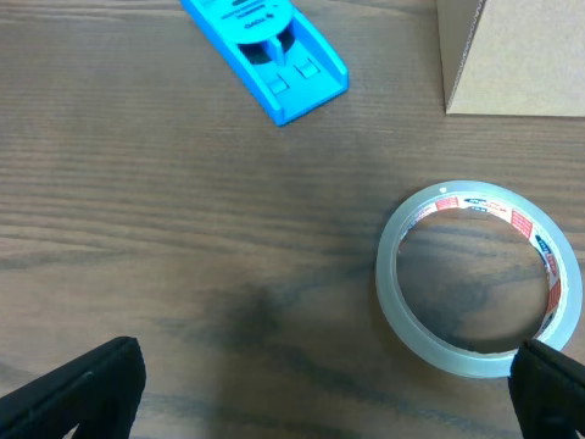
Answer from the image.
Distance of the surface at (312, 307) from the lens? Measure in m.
It's roughly 0.190 meters from the lens.
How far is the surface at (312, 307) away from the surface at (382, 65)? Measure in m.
They're about 0.162 meters apart.
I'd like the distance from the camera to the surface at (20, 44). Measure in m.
It's roughly 0.299 meters from the lens.
